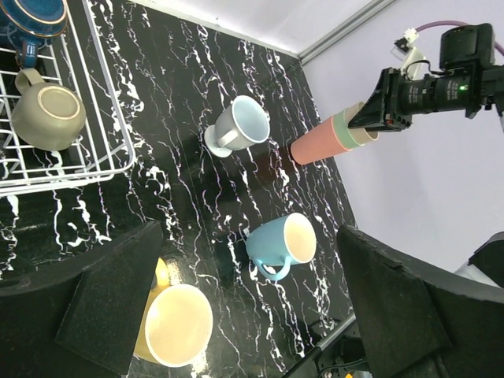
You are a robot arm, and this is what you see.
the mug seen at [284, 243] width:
8.2 centimetres.
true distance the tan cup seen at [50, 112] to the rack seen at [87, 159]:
9.8 centimetres.
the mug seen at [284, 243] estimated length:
11.9 centimetres.
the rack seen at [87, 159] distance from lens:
40.5 centimetres.
